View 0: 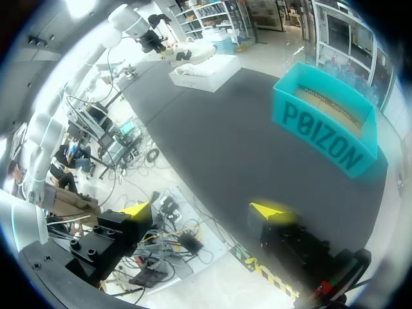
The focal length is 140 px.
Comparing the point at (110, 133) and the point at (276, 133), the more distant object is the point at (110, 133).
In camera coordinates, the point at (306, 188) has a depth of 0.315m.
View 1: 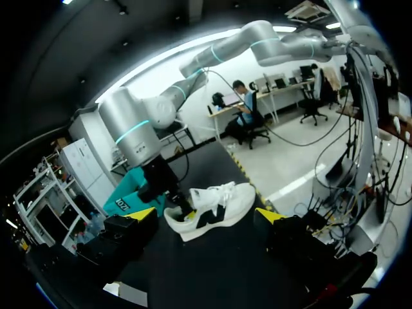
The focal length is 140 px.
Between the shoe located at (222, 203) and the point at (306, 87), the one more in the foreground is the shoe located at (222, 203).
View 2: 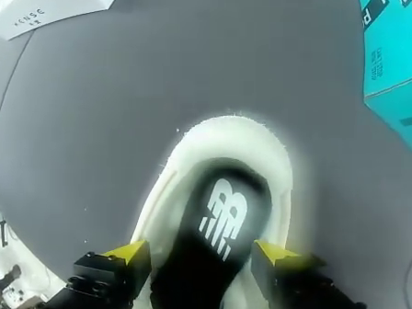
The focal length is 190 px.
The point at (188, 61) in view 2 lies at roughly 0.181m from the camera.
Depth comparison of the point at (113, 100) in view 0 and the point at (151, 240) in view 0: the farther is the point at (113, 100) in view 0.
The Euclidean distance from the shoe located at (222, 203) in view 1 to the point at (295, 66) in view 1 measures 4.622m.
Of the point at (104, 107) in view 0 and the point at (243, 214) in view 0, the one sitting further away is the point at (104, 107) in view 0.
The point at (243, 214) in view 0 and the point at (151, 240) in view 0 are 0.985m apart.
